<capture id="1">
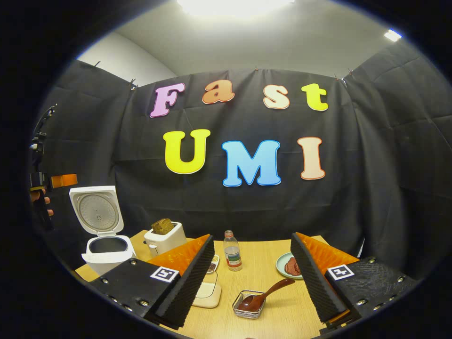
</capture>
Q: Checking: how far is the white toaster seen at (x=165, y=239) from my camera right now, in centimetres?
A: 51.4
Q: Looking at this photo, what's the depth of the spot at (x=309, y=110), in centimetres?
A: 85.6
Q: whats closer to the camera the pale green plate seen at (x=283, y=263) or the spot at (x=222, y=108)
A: pale green plate seen at (x=283, y=263)
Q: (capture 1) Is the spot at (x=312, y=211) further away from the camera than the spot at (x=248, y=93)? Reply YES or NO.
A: NO
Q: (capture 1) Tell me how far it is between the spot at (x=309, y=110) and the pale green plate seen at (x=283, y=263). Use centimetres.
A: 104.9
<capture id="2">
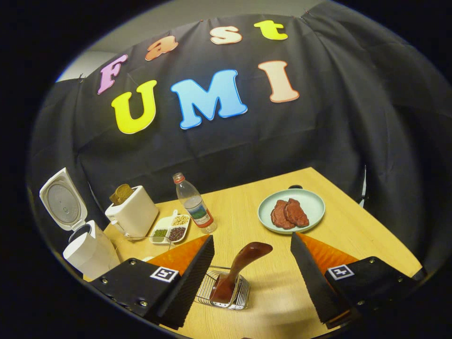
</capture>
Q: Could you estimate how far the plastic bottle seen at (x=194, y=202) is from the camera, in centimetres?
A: 39.8
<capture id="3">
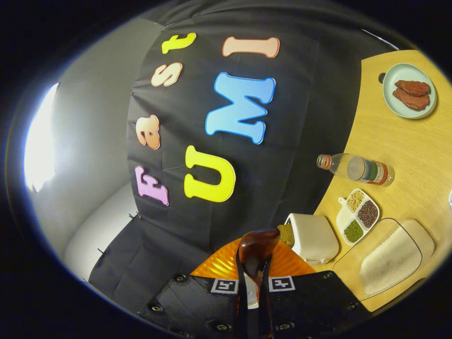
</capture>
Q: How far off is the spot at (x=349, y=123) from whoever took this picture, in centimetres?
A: 45.9
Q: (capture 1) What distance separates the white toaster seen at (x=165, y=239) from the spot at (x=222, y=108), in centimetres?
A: 90.6
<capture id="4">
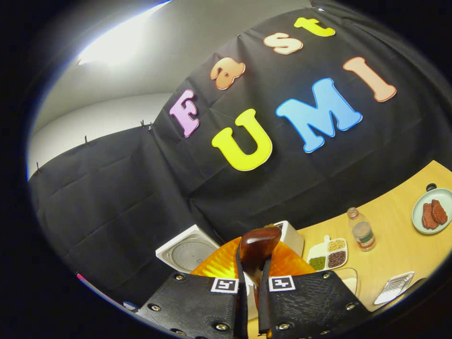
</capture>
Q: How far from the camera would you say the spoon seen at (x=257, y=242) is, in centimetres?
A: 8.8
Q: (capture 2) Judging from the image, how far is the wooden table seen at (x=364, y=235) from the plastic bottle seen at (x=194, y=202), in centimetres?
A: 45.1
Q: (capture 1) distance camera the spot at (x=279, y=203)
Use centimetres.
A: 81.7
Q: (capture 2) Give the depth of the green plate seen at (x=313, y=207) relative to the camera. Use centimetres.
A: 37.1
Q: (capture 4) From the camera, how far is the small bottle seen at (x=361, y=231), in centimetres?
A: 24.5
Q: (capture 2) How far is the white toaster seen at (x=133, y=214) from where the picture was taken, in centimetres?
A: 46.0
